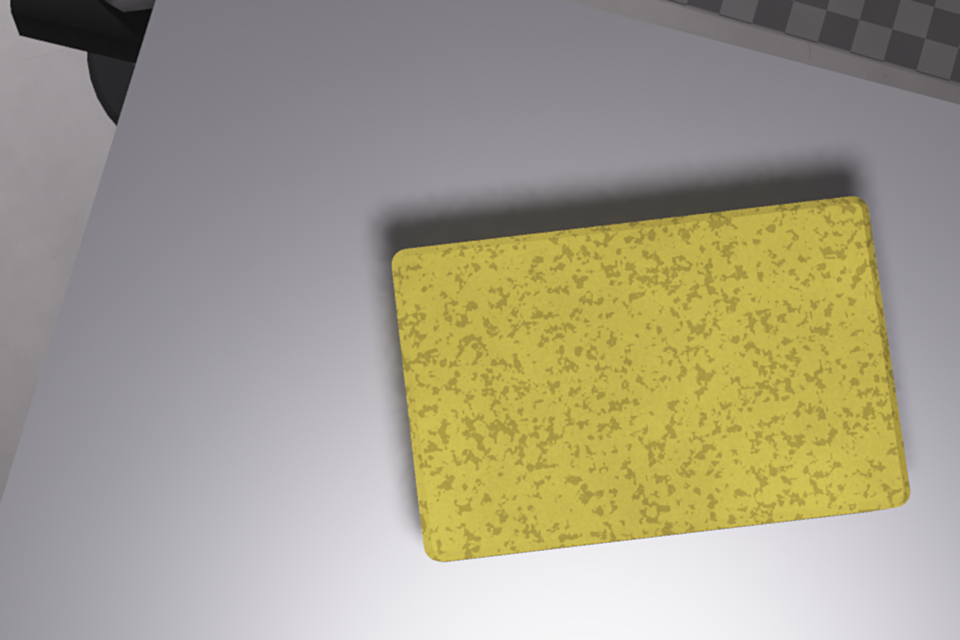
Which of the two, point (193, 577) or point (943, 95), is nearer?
point (193, 577)

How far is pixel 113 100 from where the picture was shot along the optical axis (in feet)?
3.124

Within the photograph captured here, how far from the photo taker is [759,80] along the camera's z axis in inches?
18.24

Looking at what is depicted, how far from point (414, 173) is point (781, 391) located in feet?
0.353

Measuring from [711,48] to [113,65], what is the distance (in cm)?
55.1

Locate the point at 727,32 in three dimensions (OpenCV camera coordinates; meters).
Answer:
(0.131, -0.152, 0.989)

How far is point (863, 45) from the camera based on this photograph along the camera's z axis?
1684 mm

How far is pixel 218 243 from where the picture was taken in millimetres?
459

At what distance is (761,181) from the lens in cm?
46.0

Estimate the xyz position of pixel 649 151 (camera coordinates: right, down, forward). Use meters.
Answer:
(0.042, -0.042, 0.461)

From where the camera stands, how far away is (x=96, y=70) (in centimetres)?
95.4

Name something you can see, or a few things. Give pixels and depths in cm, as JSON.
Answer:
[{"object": "sponge", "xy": [648, 379], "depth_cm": 41.9}]

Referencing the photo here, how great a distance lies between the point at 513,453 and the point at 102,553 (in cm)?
10.7

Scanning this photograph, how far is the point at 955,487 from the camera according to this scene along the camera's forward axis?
0.449m

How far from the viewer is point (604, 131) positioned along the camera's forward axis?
46.2 centimetres

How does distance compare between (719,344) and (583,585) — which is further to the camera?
(583,585)

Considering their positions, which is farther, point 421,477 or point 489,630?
point 489,630

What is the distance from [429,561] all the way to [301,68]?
126 millimetres
